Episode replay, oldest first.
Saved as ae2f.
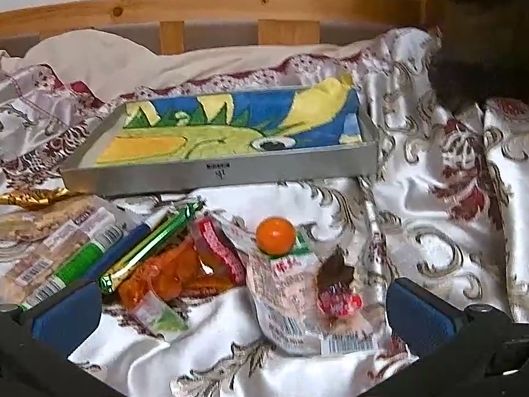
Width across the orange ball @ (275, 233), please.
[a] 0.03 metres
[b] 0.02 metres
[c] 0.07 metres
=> [a] 0.03 metres
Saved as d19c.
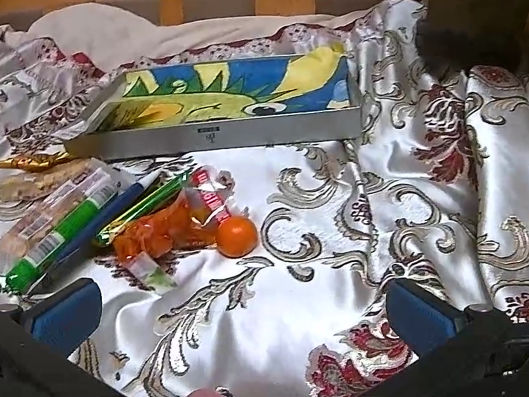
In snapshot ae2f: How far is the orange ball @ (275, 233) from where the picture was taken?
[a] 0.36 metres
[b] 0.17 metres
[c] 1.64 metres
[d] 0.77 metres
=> [a] 0.36 metres
